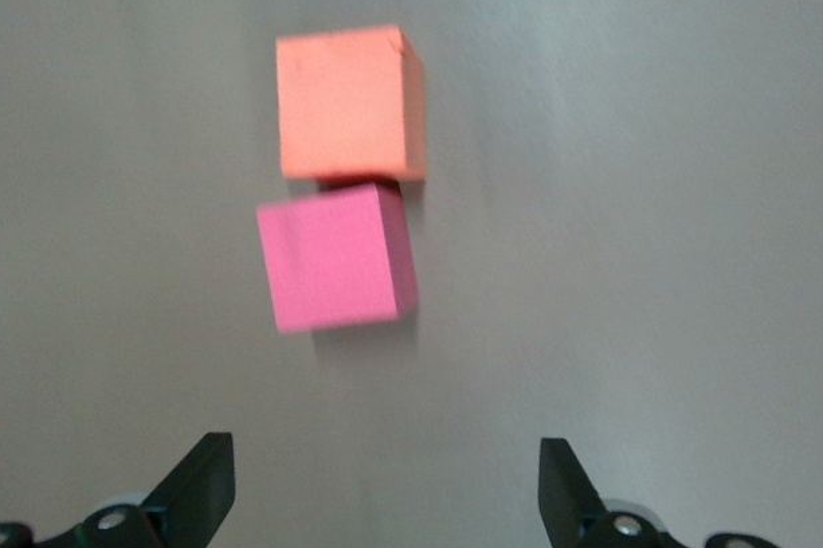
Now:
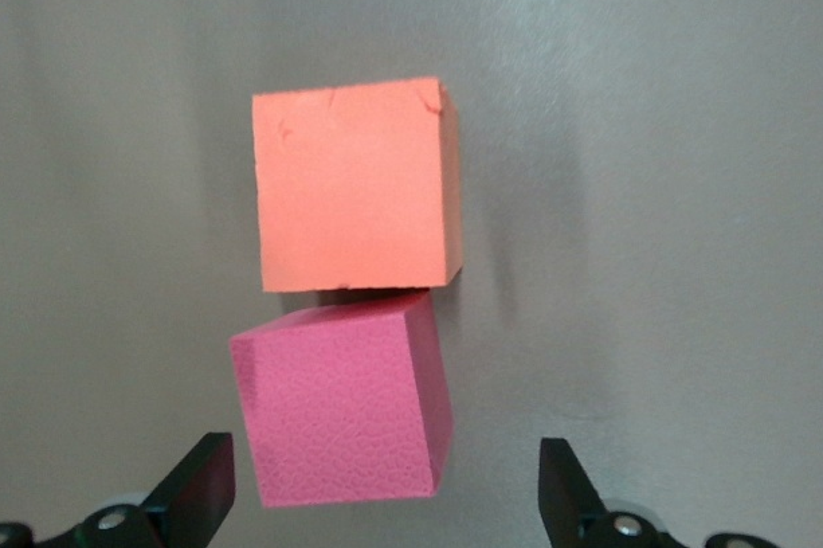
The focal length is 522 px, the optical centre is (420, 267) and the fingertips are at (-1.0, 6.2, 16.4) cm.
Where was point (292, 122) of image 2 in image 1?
[303, 58]
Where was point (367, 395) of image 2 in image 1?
[351, 247]
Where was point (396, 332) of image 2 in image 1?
[372, 205]
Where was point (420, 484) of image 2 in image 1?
[388, 308]
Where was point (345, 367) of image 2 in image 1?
[337, 227]
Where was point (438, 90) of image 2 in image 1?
[400, 36]
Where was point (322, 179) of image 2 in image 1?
[322, 97]
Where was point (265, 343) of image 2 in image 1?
[282, 209]
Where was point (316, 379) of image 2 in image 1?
[317, 236]
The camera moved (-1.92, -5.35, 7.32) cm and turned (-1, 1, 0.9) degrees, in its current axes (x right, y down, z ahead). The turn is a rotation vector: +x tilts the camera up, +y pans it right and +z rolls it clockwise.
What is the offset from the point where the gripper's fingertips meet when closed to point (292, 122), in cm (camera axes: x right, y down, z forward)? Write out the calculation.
In image 1: (303, 58)
Lens distortion: small
Without the rotation = (303, 58) rotated by (1, -1, -0.9) degrees = (289, 48)
Disparity in y = 48 - 122 = -74 px
Pixels from centre = 48 - 267 = -219 px
Depth = (focal length * move down - pixels from centre * move ahead) / disparity = (522 * (-5.35) - (-219) * 7.32) / (-74) = (-2792.7 - (-1603.08)) / (-74) = -1189.62 / (-74) = 16.1 cm
Right of the camera = (x - centre x) * depth / focal length = (292 - 420) * 16.1 / 522 = -3.9 cm
Down from the camera = (y - centre y) * depth / focal length = (122 - 267) * 16.1 / 522 = -4.5 cm
Offset = (right, down, depth) - fingertips = (-3.9, -4.5, 16.1) - (-1.0, 6.2, 16.4) = (-2.9, -10.7, -0.3) cm
Between the fingers? no
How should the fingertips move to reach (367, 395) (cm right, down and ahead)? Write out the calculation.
In image 1: (351, 247)
Lens distortion: small
Without the rotation = (351, 247) rotated by (1, -1, -0.9) degrees = (341, 239)
Disparity in y = 239 - 395 = -156 px
Pixels from centre = 239 - 267 = -28 px
Depth = (focal length * move down - pixels from centre * move ahead) / disparity = (522 * (-5.35) - (-28) * 7.32) / (-156) = (-2792.7 - (-204.96)) / (-156) = -2587.74 / (-156) = 16.6 cm
Right of the camera = (x - centre x) * depth / focal length = (367 - 420) * 16.6 / 522 = -1.7 cm
Down from the camera = (y - centre y) * depth / focal length = (395 - 267) * 16.6 / 522 = 4.1 cm
Offset = (right, down, depth) - fingertips = (-1.7, 4.1, 16.6) - (-1.0, 6.2, 16.4) = (-0.7, -2.1, 0.2) cm
Between the fingers? no
